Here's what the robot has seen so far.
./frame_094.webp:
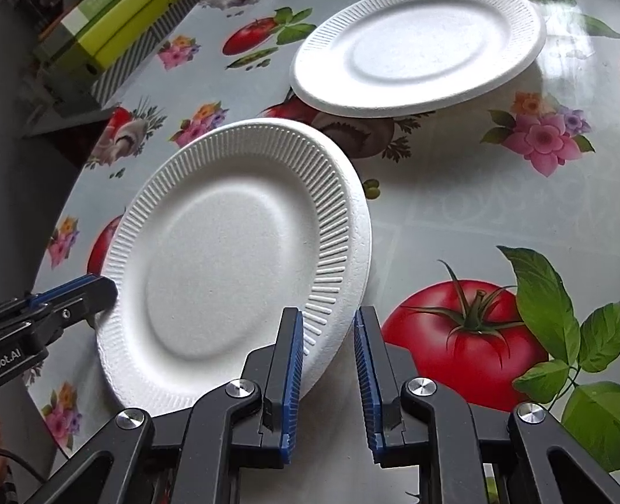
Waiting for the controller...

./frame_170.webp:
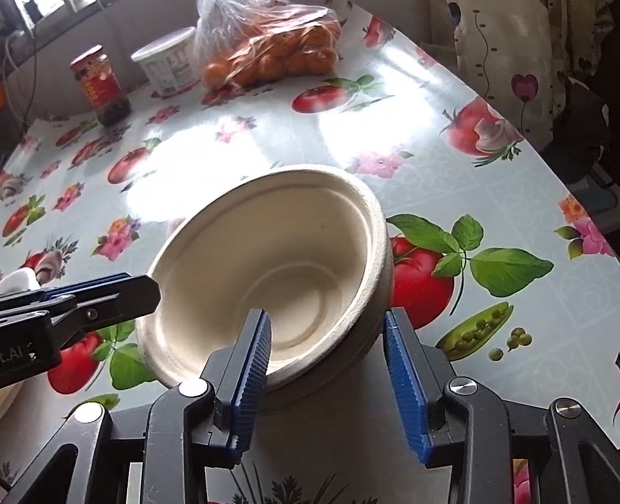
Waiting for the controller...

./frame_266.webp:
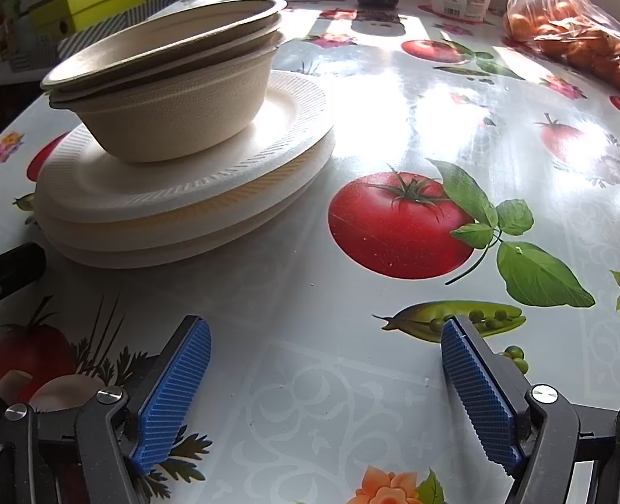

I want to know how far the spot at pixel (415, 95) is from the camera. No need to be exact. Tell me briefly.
Around 9 in.
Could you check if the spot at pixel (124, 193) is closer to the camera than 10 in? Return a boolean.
true
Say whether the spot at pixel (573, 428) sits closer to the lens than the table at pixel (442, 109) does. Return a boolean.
true
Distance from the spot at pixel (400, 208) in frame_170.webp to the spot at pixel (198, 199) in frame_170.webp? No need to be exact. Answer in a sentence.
It comes to 7 in.
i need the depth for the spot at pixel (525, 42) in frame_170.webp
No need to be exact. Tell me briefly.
Maybe 14 in.
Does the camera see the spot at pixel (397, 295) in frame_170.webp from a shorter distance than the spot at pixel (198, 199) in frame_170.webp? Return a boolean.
true
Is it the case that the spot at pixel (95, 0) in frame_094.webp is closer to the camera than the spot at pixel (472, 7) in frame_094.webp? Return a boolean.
false
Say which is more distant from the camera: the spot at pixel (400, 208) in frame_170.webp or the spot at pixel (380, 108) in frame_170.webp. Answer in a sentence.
The spot at pixel (380, 108) in frame_170.webp sits farther back.
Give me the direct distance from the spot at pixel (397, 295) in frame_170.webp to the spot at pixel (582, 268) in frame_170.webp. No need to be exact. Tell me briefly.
Around 5 in, point to point.
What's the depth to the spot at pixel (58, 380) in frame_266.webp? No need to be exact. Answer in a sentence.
It's about 4 in away.
